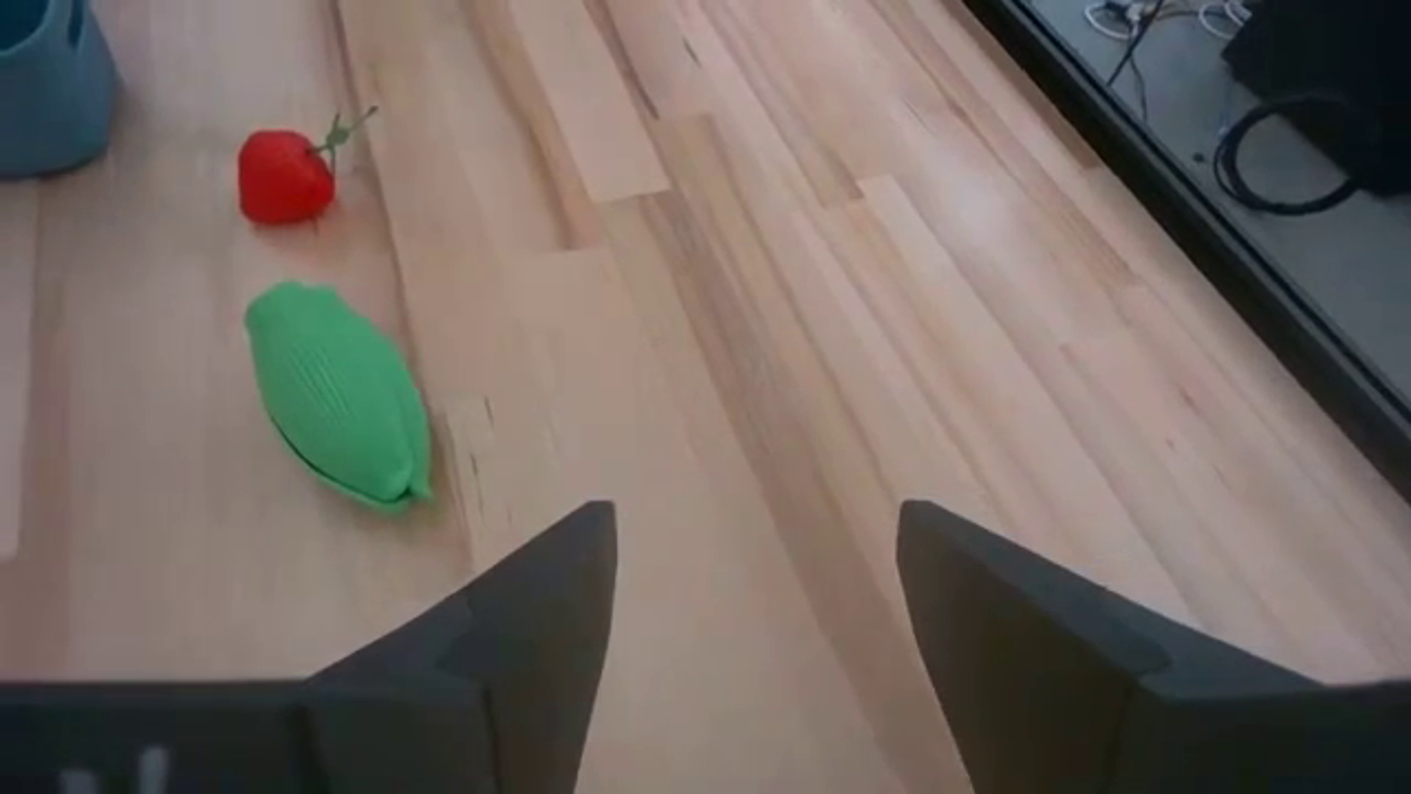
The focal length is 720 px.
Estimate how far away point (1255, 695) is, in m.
0.048
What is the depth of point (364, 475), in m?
0.239
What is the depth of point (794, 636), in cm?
25.5
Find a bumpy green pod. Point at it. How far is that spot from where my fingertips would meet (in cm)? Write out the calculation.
Where the fingertips would meet: at (766, 524), depth ~ 10.9 cm
Bumpy green pod: at (340, 393), depth ~ 23.8 cm
Forward = object depth - fingertip depth = 23.8 - 10.9 = 12.9 cm
Right of the fingertips ~ -13.0 cm
Down from the fingertips ~ -2.1 cm
Distance = sqrt(forward**2 + right**2 + down**2) = sqrt(12.9**2 + (-13.0)**2 + (-2.1)**2) = 18.4 cm
